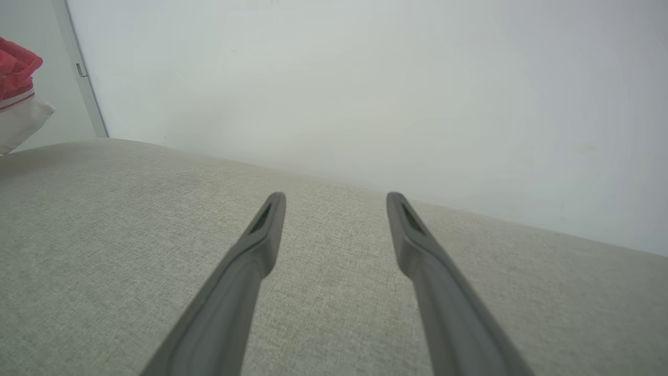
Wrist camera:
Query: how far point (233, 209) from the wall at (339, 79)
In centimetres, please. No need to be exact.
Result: Approximately 33 centimetres
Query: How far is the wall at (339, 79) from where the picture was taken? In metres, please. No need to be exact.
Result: Approximately 0.47 metres
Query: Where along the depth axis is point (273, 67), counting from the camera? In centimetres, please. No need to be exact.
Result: Approximately 51 centimetres
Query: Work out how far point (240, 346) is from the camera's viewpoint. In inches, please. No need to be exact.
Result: Approximately 3 inches
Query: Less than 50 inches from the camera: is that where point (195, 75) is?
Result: Yes
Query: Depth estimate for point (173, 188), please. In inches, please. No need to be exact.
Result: Approximately 12 inches
